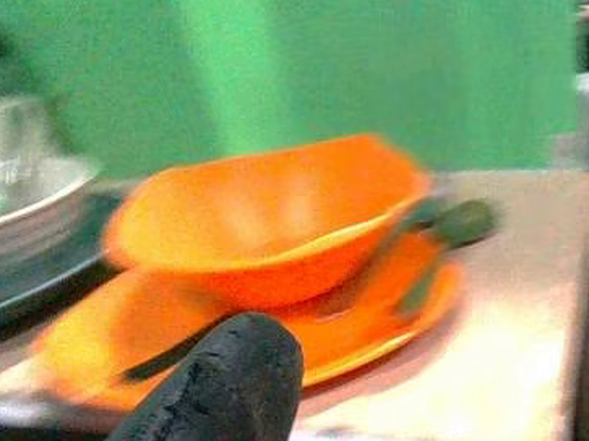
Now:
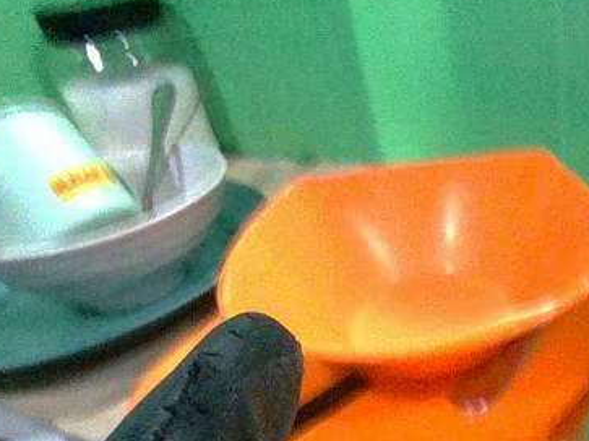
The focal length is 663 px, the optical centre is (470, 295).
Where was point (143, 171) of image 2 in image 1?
[3, 181]
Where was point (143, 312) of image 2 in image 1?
[26, 292]
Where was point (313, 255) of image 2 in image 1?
[184, 225]
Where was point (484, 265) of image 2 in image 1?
[328, 228]
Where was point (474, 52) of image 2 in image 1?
[302, 70]
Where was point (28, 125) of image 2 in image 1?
out of view
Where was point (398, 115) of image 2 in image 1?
[240, 129]
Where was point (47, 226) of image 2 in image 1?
out of view
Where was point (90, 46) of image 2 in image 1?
out of view
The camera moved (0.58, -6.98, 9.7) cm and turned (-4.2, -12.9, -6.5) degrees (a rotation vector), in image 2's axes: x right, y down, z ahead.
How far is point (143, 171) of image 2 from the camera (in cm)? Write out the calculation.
In image 1: (3, 181)
Lens distortion: small
Corrected for the turn = (3, 181) rotated by (4.2, 12.9, 6.5) degrees = (209, 107)
Shift in x = 209 − 143 = 66 px
Pixels from centre = 209 − 470 = -261 px
Depth = (focal length × move right − pixels from centre × move ahead) / shift = (663 × 0.58 − (-261) × 9.7) / 66 = (384.54 − (-2531.7)) / 66 = 2916.24 / 66 = 44.2 cm
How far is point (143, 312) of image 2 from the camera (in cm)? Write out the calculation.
In image 1: (26, 292)
Lens distortion: small
Corrected for the turn = (26, 292) rotated by (4.2, 12.9, 6.5) degrees = (220, 209)
Shift in y = 209 − 312 = -103 px
Pixels from centre = 209 − 295 = -86 px
Depth = (focal length × move down − pixels from centre × move ahead) / shift = (663 × (-6.98) − (-86) × 9.7) / (-103) = (-4627.74 − (-834.2)) / (-103) = -3793.54 / (-103) = 36.8 cm
